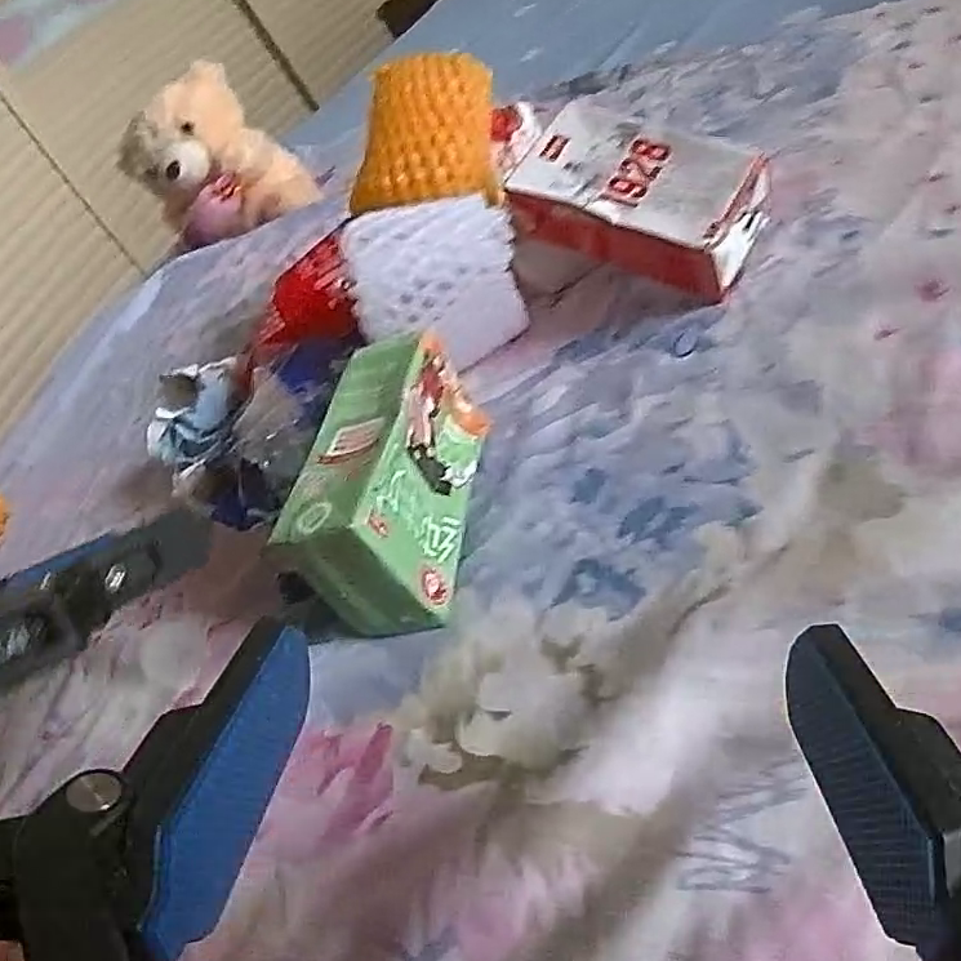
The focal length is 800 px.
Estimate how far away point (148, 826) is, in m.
0.07
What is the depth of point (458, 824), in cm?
16.9
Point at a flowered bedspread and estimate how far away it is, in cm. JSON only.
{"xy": [548, 937], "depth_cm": 13.8}
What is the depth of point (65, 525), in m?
0.41
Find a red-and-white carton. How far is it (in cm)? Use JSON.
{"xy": [655, 203], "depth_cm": 25.6}
